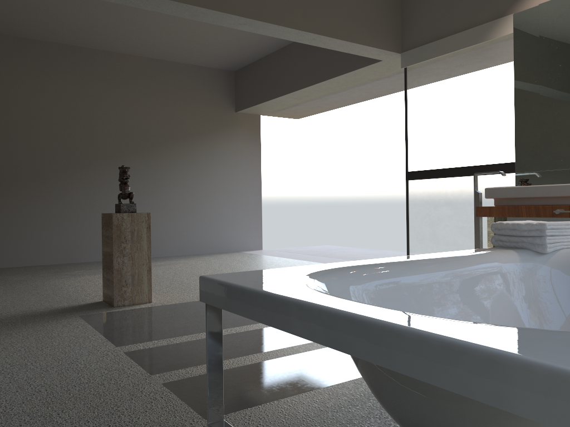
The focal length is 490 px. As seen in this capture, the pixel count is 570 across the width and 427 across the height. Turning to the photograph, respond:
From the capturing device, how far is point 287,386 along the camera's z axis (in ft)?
6.53

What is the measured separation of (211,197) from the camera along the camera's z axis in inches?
313

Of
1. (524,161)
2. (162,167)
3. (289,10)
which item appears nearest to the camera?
(524,161)

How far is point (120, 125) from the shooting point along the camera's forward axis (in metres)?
7.15

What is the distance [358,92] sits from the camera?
22.5 ft

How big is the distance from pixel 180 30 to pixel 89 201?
266cm

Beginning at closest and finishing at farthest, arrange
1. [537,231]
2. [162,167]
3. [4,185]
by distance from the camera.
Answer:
[537,231]
[4,185]
[162,167]

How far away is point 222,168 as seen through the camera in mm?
8074

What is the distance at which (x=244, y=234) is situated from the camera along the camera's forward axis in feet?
27.2

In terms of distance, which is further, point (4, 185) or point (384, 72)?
point (4, 185)

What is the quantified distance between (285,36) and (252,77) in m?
3.18

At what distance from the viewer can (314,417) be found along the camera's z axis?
5.54ft

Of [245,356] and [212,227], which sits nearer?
[245,356]

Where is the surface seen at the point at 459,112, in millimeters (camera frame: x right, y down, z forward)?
(2512, -1391, 7106)

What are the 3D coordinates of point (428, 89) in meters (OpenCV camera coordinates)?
(2.29, -1.90, 7.88)

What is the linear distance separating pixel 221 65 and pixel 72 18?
2512 mm

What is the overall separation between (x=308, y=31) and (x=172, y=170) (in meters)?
3.80

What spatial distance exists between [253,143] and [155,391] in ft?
22.0

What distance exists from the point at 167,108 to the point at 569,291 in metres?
6.44

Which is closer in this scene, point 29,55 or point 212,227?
point 29,55

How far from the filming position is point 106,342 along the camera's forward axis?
106 inches

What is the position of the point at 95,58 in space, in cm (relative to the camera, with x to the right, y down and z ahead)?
(-267, -212, 696)

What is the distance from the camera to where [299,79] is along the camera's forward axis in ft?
22.0
